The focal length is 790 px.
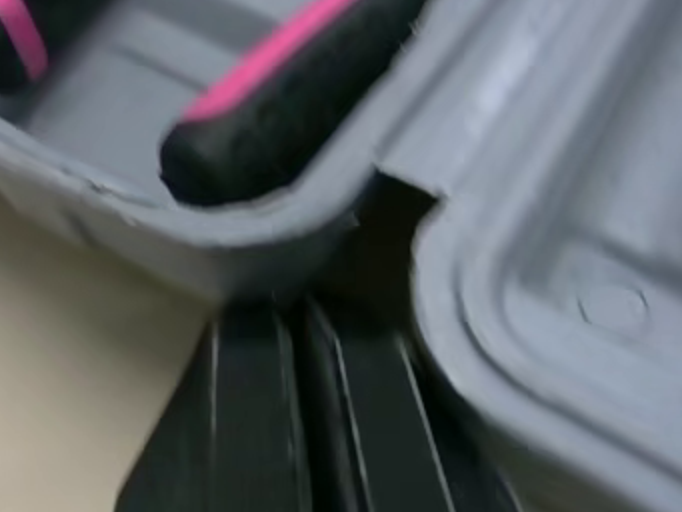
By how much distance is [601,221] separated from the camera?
0.322 ft

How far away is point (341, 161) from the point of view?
0.080 metres

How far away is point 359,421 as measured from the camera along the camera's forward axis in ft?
0.207

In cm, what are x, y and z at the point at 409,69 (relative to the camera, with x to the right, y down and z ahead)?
(0.7, -2.0, 8.6)

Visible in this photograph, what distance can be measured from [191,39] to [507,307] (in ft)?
0.210

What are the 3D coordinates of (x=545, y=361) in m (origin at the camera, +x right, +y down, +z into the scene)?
(0.018, 0.009, 0.070)

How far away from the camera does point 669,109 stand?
0.351 feet

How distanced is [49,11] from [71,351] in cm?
4.6

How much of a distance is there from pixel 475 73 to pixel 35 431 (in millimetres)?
69

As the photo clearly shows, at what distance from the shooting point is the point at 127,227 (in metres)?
0.080

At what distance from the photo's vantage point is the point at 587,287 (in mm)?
93

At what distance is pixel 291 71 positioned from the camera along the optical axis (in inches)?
3.55

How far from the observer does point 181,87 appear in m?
0.107

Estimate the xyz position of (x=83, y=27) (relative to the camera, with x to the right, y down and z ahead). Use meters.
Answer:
(-0.037, -0.033, 0.112)

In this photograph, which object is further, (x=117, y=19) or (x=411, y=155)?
(x=117, y=19)

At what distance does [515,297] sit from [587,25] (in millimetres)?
38

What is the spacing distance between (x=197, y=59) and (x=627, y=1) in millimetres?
55

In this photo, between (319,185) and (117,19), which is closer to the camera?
(319,185)

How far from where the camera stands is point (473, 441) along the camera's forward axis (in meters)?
0.063

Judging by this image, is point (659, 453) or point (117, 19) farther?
point (117, 19)
